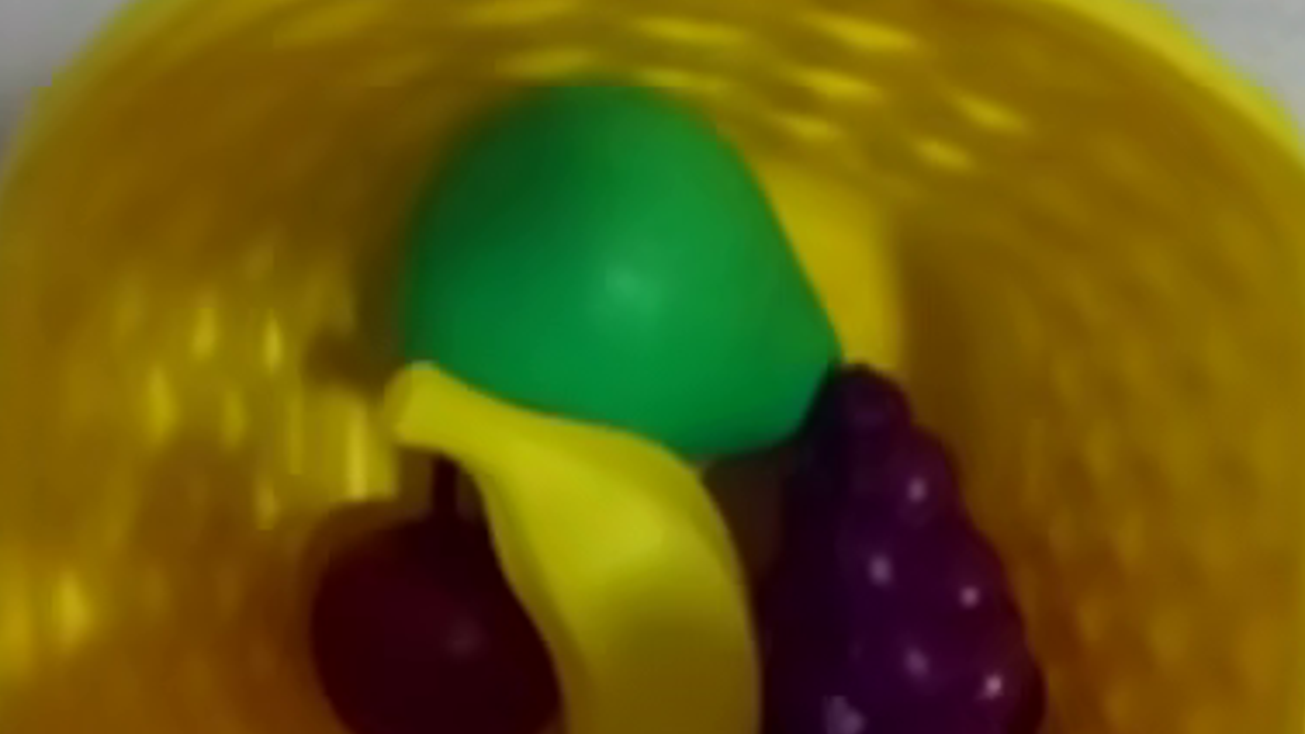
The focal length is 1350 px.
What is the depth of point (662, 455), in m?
0.228
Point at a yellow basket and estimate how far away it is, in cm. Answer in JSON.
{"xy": [133, 386], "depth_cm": 19.7}
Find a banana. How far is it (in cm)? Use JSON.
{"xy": [614, 701], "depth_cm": 22.8}
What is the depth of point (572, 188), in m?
0.211
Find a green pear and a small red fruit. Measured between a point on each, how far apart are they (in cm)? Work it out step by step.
Green pear: pixel (593, 264), depth ≈ 21.1 cm
Small red fruit: pixel (424, 642), depth ≈ 23.4 cm
Difference across the image ≈ 7.1 cm
Depth difference = 23.4 − 21.1 = 2.3 cm
Total distance = √(difference across the image² + depth difference²) = √(7.1² + 2.3²) = 7.5 cm
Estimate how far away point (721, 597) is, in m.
0.229
